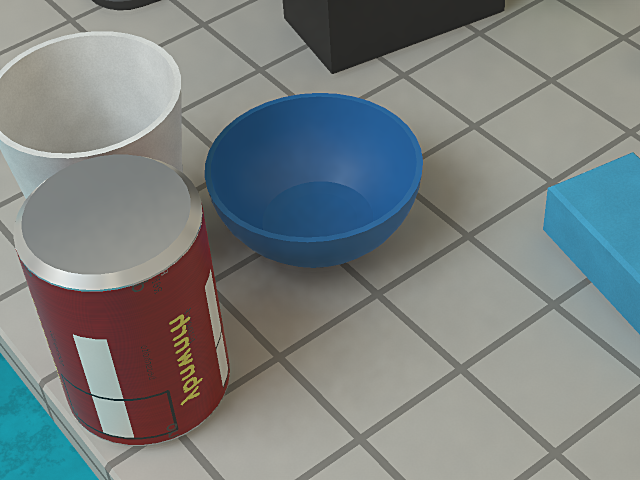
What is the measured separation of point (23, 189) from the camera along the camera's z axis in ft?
1.786

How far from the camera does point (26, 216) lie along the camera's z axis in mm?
476

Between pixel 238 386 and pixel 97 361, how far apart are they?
0.280ft

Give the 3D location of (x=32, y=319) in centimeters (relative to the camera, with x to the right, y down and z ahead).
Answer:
(-13.8, 3.8, 58.5)

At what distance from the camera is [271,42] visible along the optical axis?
0.725m

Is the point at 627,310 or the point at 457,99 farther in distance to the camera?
the point at 457,99

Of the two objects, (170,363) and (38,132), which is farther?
(38,132)

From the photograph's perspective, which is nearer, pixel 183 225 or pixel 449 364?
pixel 183 225

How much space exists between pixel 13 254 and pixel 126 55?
123 mm

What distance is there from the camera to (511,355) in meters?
0.555

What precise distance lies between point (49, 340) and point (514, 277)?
22.3cm

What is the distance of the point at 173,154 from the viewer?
0.544m

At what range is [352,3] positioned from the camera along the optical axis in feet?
2.203

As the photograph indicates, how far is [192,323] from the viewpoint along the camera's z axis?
19.30 inches

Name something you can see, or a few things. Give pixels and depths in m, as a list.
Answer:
- bowl (314, 178): 0.634 m

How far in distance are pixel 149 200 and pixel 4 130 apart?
106 mm

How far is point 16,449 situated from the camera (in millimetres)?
1601

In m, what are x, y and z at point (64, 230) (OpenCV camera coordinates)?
(-0.098, -0.004, 0.470)
